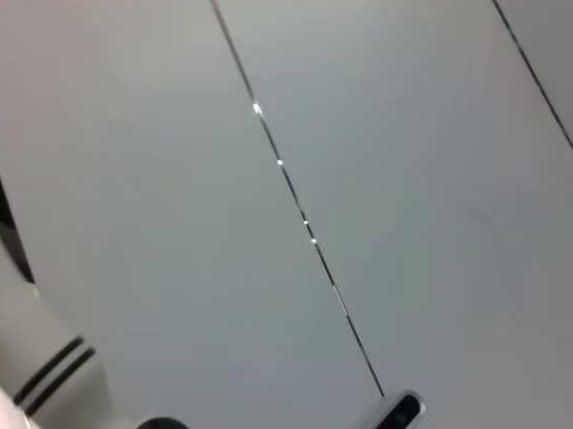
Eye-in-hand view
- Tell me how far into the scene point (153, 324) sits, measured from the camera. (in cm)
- 90.7cm.
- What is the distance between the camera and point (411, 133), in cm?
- 94.1cm.
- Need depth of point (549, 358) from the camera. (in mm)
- 853mm.
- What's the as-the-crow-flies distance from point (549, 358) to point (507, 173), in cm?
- 26.4cm.
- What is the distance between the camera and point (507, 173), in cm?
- 91.6cm.
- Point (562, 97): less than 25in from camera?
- No.
